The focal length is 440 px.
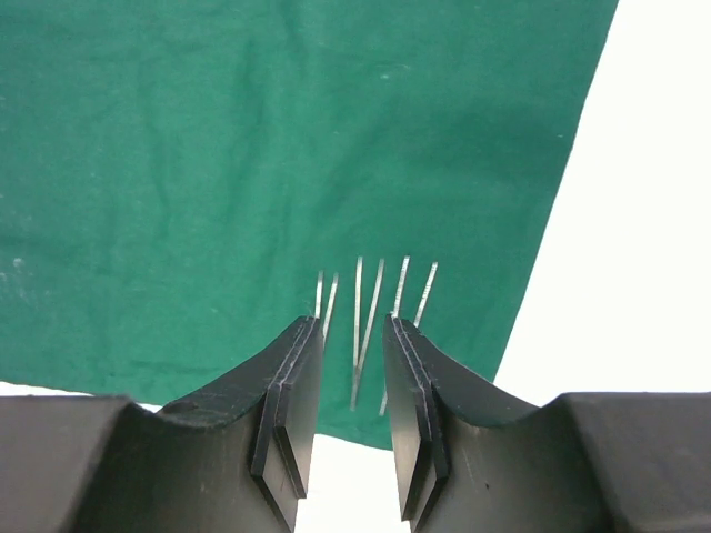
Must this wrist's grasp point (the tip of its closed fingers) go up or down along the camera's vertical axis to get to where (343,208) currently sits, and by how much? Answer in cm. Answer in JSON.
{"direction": "up", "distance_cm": 5.8}

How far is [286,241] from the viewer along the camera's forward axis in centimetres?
31.3

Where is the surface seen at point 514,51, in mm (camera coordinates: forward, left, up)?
(261, -97, 128)

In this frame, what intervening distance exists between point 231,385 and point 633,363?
13.76 inches

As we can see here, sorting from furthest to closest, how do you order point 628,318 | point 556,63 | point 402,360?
point 628,318, point 556,63, point 402,360

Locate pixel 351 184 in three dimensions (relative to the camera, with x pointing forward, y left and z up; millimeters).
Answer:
(295, 1, 54)

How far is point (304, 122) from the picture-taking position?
0.927 ft

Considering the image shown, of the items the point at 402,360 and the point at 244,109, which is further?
the point at 244,109

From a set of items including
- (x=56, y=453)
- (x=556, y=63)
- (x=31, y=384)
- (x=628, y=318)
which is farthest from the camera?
(x=31, y=384)

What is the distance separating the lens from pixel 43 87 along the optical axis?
0.938 ft

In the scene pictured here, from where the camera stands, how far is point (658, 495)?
29 millimetres

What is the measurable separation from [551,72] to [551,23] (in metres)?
0.027

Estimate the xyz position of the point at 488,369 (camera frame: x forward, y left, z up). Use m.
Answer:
(0.340, -0.105, -0.081)

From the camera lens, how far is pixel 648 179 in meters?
0.285

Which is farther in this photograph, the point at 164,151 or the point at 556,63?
the point at 164,151

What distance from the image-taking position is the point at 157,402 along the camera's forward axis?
372mm

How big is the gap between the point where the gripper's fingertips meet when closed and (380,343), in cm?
19.4

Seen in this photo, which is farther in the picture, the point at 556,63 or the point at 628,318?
the point at 628,318

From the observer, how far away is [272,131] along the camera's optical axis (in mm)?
286

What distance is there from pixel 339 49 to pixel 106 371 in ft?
1.028

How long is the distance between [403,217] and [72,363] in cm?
30.1

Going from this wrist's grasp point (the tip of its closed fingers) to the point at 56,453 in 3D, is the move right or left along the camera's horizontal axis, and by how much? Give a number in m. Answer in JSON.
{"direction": "left", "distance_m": 0.018}

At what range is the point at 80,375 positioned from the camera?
1.205 feet

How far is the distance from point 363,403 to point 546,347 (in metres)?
0.149

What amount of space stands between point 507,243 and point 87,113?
0.299m

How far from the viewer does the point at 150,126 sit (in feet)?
0.954

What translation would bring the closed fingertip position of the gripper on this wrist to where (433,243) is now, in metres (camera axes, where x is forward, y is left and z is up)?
(0.157, -0.059, 0.034)
